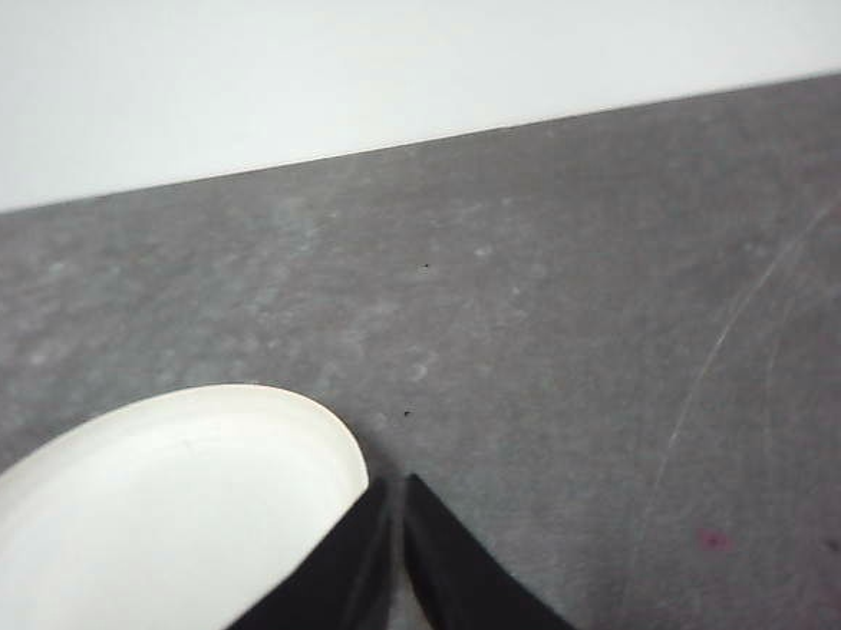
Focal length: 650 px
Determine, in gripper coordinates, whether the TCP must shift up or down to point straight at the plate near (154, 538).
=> Down.
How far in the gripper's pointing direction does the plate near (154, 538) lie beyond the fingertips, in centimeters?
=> 14.0 centimeters.
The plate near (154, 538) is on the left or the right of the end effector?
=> Left.
